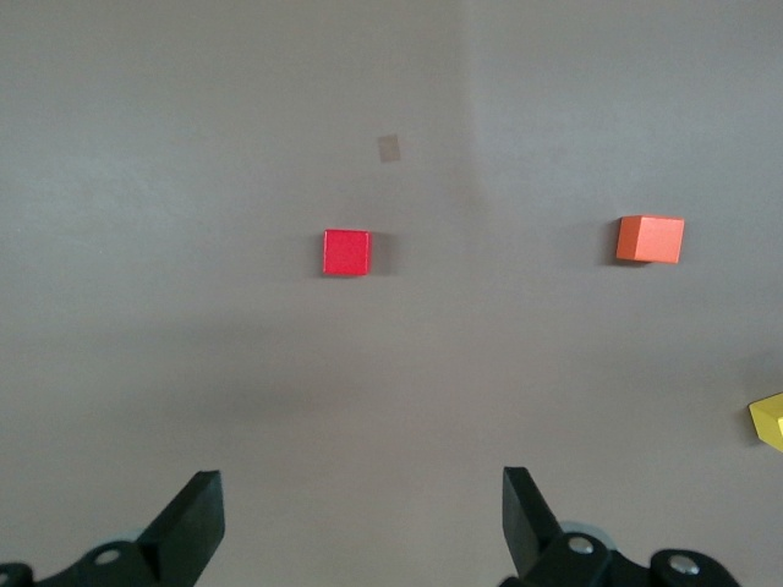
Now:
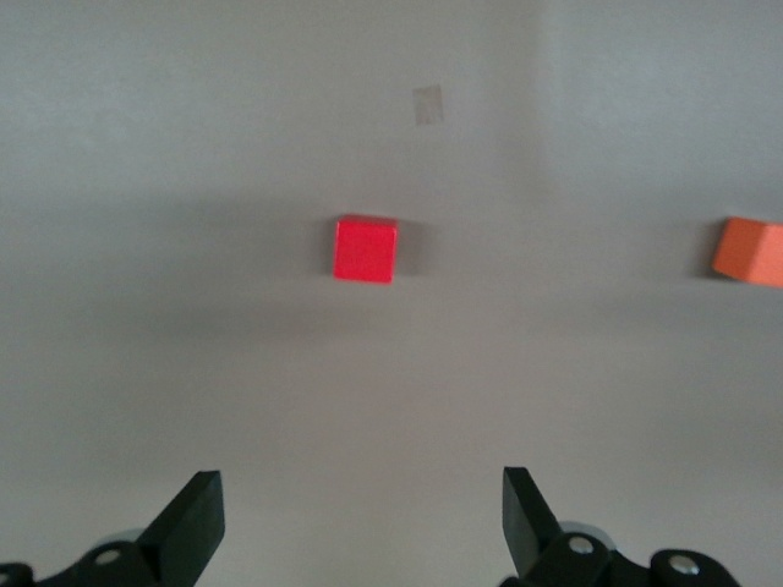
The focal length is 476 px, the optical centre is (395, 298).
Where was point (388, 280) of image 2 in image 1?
[366, 273]
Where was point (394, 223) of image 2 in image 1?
[368, 231]
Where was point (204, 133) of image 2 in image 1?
[229, 177]
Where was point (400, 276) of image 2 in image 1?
[376, 273]
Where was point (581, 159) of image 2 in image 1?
[504, 180]
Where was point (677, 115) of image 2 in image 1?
[569, 145]
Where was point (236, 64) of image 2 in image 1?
[252, 127]
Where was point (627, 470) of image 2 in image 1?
[577, 434]
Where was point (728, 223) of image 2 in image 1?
[622, 220]
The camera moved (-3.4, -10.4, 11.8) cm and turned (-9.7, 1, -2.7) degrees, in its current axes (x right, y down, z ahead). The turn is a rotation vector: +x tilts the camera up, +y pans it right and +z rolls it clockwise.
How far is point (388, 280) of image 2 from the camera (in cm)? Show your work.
Same point in image 1: (366, 273)
Lens distortion: small
With the camera's turn undone = (366, 273) rotated by (9.7, -1, 2.7) degrees = (360, 189)
Parallax in y = 189 − 280 = -91 px
Pixels from centre = 189 − 298 = -109 px
Depth = (focal length × move down − pixels from centre × move ahead) ÷ parallax = (476 × (-10.4) − (-109) × 11.8) ÷ (-91) = (-4950.4 − (-1286.2)) ÷ (-91) = -3664.2 ÷ (-91) = 40.3 cm
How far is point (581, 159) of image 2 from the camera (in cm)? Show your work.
Same point in image 1: (504, 180)
Lens distortion: small
With the camera's turn undone = (504, 180) rotated by (9.7, -1, 2.7) degrees = (509, 96)
Parallax in x = 509 − 581 = -72 px
Pixels from centre = 509 − 395 = 114 px
Depth = (focal length × move right − pixels from centre × move ahead) ÷ parallax = (476 × (-3.4) − 114 × 11.8) ÷ (-72) = (-1618.4 − 1345.2) ÷ (-72) = -2963.6 ÷ (-72) = 41.2 cm
